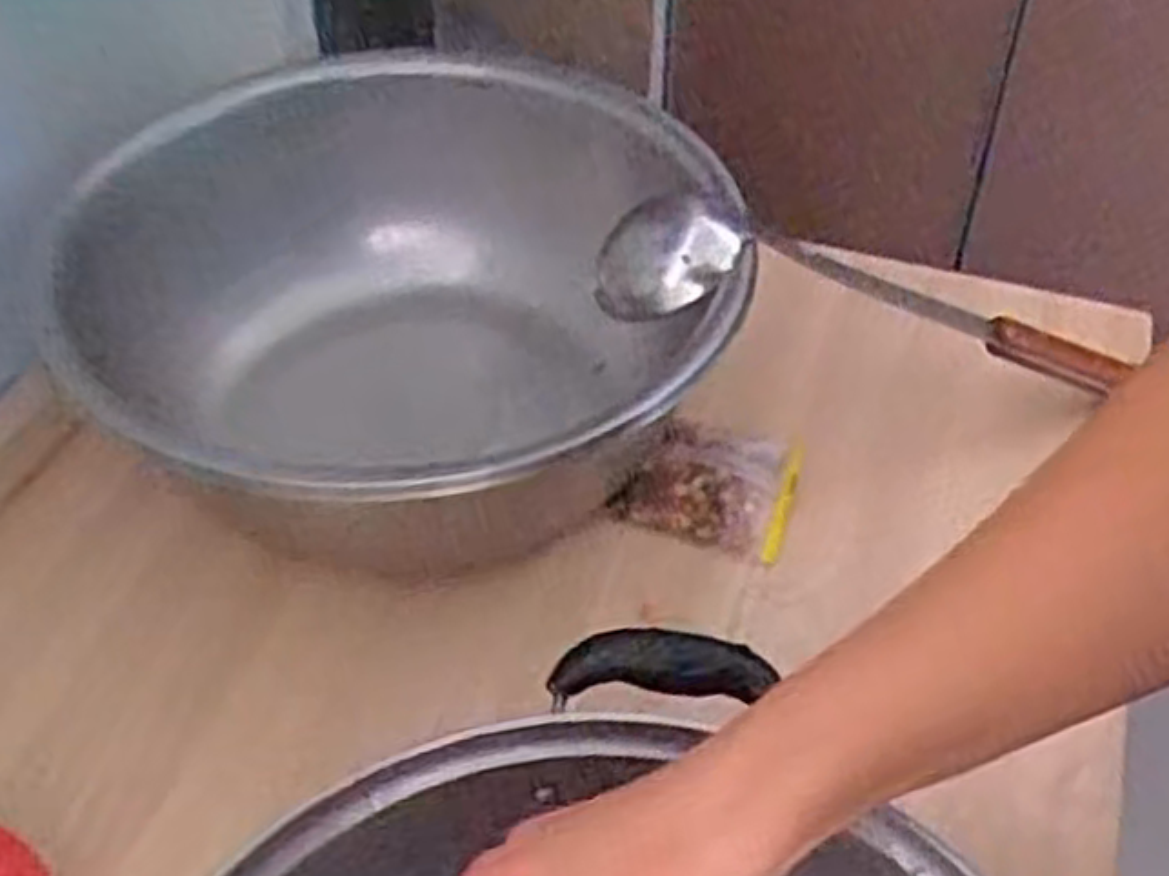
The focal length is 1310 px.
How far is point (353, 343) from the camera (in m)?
0.521
